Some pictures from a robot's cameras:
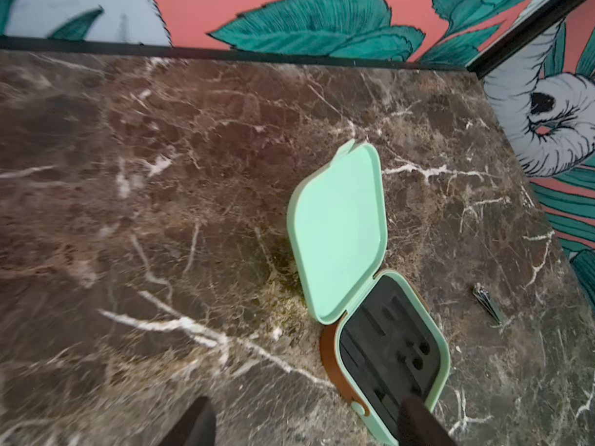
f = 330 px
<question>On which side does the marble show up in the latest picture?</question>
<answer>Left.</answer>
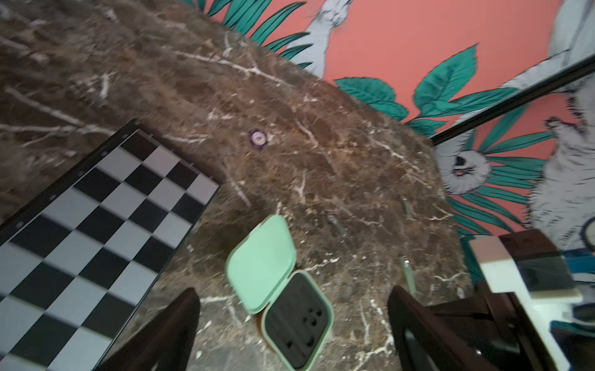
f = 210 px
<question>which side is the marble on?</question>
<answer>Left.</answer>
